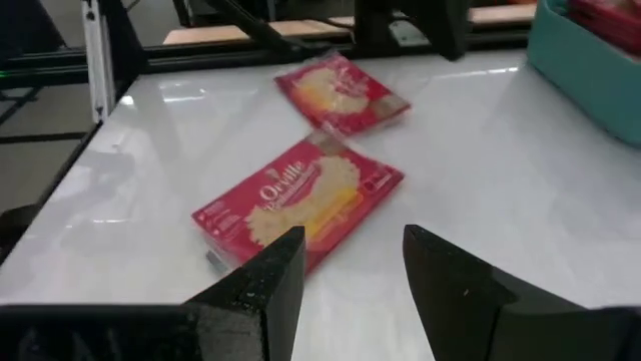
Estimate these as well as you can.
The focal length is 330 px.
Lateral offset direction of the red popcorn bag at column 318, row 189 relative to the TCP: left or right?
left
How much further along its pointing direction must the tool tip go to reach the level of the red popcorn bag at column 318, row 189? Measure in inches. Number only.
6.5
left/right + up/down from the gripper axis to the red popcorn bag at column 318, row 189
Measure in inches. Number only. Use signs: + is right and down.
(-0.5, 1.9)
